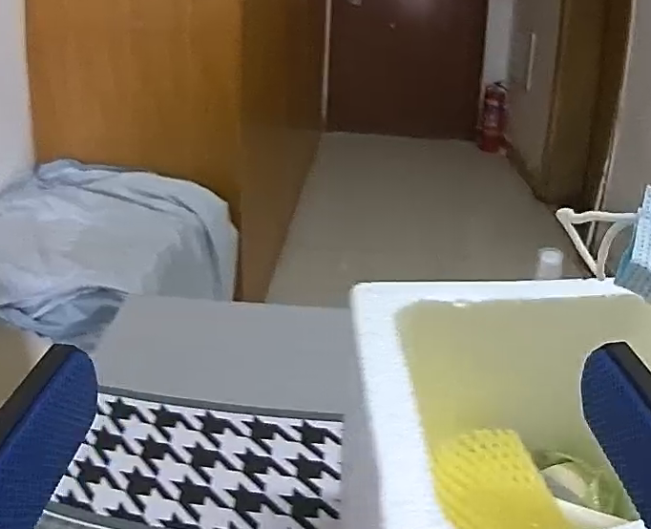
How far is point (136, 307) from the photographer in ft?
1.805

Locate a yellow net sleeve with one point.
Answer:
(491, 485)

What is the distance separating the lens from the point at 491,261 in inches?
90.29

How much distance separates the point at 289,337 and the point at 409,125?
351.4 centimetres

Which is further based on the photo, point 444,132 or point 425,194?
point 444,132

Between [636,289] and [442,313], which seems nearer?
[636,289]

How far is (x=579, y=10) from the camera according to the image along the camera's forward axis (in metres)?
2.397

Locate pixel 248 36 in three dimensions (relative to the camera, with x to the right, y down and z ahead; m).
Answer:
(-0.194, -0.560, 1.374)

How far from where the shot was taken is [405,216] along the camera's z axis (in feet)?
8.783

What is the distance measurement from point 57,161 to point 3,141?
17.6 centimetres

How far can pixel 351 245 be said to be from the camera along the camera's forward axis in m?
2.388

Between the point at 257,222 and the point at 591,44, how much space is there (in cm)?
186.6

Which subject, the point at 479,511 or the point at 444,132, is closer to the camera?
the point at 479,511

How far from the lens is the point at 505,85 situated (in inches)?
140.93

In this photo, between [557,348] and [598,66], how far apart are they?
2687 millimetres

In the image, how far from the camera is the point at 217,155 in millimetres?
1416

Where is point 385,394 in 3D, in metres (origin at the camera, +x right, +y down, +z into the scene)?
(0.022, 0.048, 0.212)

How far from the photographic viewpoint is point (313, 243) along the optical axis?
2393mm
